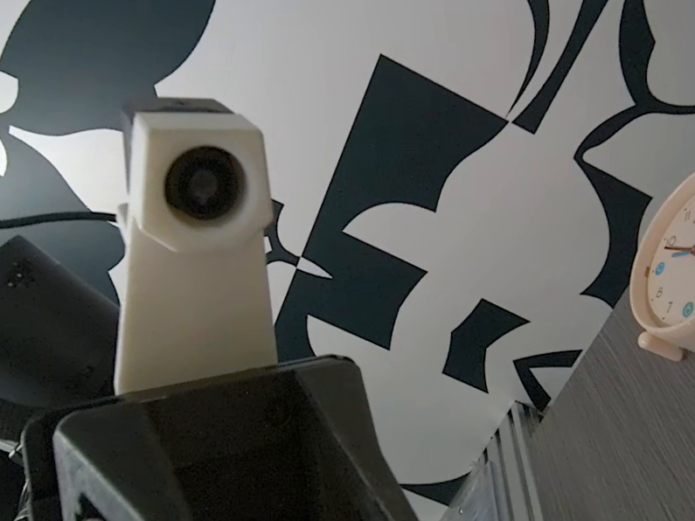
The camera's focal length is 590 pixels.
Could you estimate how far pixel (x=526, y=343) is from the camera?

63.7 cm

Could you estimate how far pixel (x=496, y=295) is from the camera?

62.2 cm

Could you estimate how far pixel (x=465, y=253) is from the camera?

60.9 cm

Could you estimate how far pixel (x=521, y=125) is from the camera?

55.7 cm

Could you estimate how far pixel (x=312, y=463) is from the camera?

17.5 cm

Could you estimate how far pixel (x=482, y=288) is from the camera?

62.0 cm

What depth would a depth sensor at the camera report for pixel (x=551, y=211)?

58.2 cm

